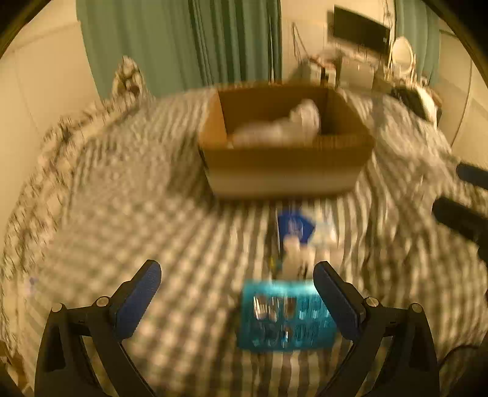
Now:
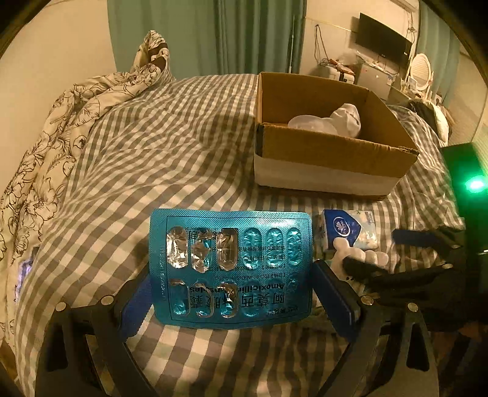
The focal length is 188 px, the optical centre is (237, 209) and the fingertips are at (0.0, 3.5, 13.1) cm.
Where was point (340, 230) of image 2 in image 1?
[293, 232]
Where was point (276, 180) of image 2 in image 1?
[232, 192]
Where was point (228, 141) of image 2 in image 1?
[194, 158]
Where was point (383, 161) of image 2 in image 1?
[333, 157]
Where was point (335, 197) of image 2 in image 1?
[295, 198]
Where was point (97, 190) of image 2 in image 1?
[86, 216]
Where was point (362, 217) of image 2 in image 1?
[318, 217]
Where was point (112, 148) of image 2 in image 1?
[96, 177]
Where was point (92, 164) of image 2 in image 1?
[81, 192]
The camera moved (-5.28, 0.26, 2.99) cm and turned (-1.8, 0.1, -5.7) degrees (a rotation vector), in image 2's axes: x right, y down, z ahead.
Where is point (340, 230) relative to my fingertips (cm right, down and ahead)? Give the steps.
Same point in image 1: (293, 232)
Lens distortion: too large to triangulate
Depth by eye ≈ 19.1 cm
Right of the camera ≈ 11.8 cm
Down from the camera ≈ 2.4 cm
Offset = (right, down, depth) - fingertips = (11.8, 2.4, 19.1) - (0.0, 3.5, 13.1) = (11.8, -1.1, 6.0) cm
Between the fingers? no
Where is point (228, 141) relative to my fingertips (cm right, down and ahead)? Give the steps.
Same point in image 1: (194, 158)
Lens distortion: small
Without the rotation = (194, 158) rotated by (1.8, -0.1, 5.7) degrees = (199, 147)
Disparity in x = 199 - 228 = -29 px
Pixels from centre = 199 - 237 = -38 px
Depth = (focal length * move right - pixels from centre * move ahead) / disparity = (188 * (-5.28) - (-38) * 2.99) / (-29) = (-992.64 - (-113.62)) / (-29) = -879.02 / (-29) = 30.3 cm
Right of the camera ≈ -1.5 cm
Down from the camera ≈ -11.4 cm
Offset = (right, down, depth) - fingertips = (-1.5, -11.4, 30.3) - (0.0, 3.5, 13.1) = (-1.5, -14.9, 17.2) cm
Between the fingers? no
